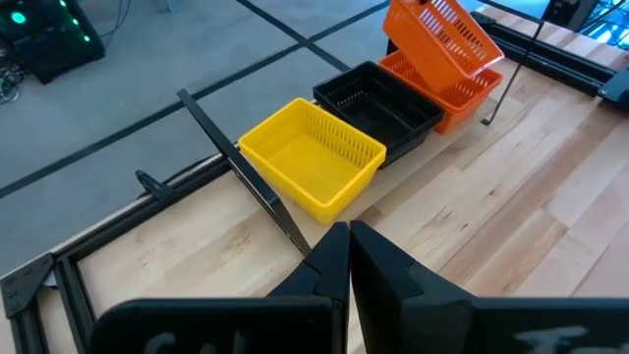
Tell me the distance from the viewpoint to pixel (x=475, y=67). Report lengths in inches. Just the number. 18.9
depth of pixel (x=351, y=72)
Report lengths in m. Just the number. 0.484
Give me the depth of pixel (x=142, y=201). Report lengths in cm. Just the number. 47.7
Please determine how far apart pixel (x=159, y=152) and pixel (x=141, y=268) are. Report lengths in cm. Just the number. 145.5
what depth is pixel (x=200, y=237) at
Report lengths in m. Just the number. 0.454
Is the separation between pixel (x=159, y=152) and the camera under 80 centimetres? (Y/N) N
